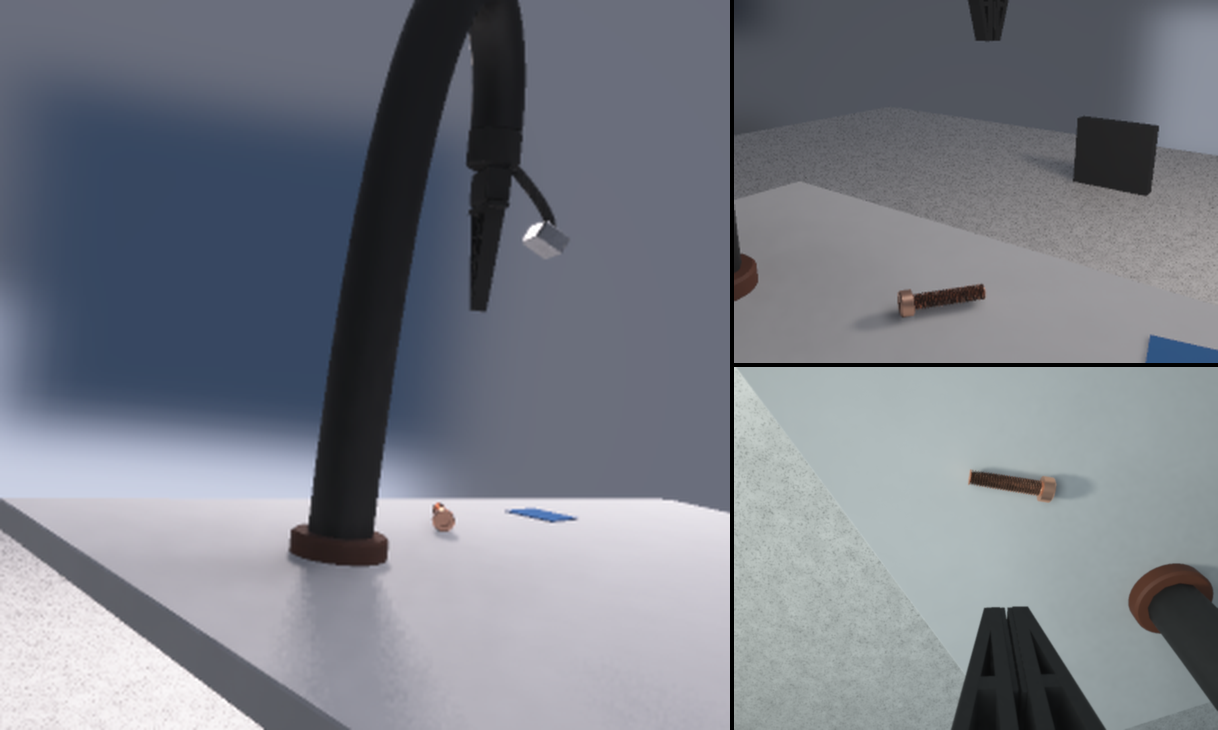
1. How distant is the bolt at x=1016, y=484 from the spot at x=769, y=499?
1.231 m
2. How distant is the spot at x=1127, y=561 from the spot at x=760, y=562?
1.438 m
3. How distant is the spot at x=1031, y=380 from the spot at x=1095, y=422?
0.072 m
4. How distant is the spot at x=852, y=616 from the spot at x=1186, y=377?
1.485 m
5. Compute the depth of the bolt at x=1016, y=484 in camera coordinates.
0.321 m
